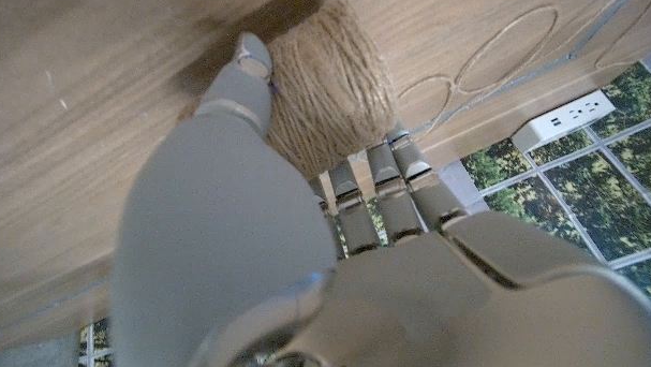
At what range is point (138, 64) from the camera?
0.129 metres

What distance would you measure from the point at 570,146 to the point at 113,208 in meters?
0.808

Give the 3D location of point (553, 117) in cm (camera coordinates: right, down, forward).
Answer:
(44.9, -11.9, 47.5)

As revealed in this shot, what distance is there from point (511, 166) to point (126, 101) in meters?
0.675

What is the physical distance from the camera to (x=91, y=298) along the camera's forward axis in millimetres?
462

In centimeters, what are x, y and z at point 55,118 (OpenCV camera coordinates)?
(-15.5, -3.4, 13.7)

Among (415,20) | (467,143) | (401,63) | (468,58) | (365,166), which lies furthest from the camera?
(467,143)

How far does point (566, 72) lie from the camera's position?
0.351 m

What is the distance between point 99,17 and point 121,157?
0.103 meters

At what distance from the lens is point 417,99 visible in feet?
0.866

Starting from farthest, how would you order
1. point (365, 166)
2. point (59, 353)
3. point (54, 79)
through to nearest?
1. point (59, 353)
2. point (365, 166)
3. point (54, 79)

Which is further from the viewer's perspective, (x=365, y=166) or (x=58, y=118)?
(x=365, y=166)

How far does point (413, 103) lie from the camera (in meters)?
0.268

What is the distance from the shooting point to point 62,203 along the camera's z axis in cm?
19.9

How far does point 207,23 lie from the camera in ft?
0.408

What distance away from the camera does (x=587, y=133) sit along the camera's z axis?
526mm

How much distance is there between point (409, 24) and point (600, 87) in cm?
56.4

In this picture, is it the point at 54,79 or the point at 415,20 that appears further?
the point at 415,20

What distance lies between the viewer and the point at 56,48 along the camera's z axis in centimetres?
11.0

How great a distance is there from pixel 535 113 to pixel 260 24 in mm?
563

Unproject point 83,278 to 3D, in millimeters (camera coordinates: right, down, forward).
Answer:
(-366, 132, 356)

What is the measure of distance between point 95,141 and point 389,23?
0.692 ft
